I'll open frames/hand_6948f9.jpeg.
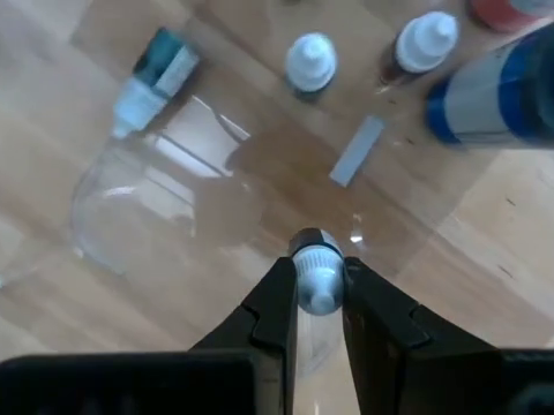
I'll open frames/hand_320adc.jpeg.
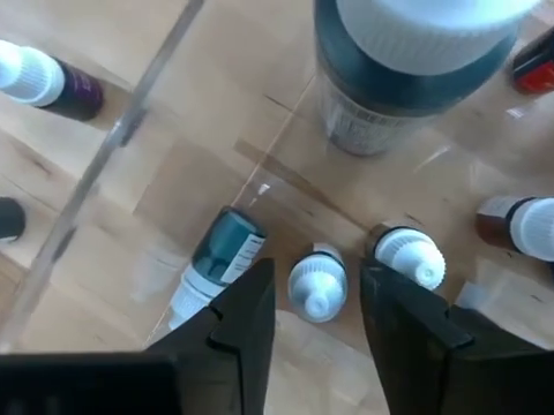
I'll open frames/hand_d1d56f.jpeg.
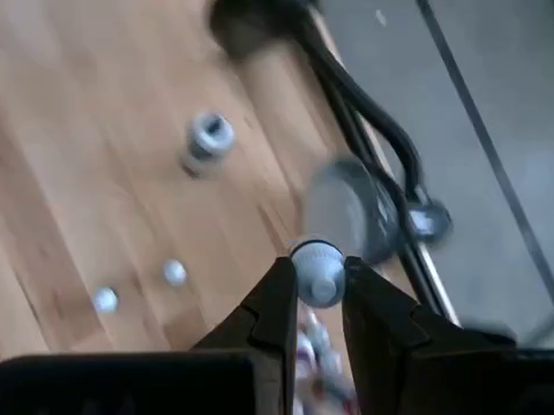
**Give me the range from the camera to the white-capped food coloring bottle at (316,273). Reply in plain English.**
Close to 10.0cm.

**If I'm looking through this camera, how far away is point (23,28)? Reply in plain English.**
The camera is 35.3cm from point (23,28).

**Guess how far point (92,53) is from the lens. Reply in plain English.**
37.1cm from the camera.

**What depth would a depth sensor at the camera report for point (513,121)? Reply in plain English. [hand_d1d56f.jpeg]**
Estimated at 178.7cm.

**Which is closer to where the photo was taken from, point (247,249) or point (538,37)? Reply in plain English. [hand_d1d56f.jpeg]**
Point (247,249) is closest.

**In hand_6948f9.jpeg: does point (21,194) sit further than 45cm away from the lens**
no

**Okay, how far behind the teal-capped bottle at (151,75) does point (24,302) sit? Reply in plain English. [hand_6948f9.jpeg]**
By about 3.9cm.

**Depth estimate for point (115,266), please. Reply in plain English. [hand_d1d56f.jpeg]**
It's about 34.7cm away.

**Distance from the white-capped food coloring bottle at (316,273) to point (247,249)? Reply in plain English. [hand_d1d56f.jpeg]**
Straight line: 29.7cm.

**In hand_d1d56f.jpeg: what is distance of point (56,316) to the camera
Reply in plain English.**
Somewhere near 32.4cm.

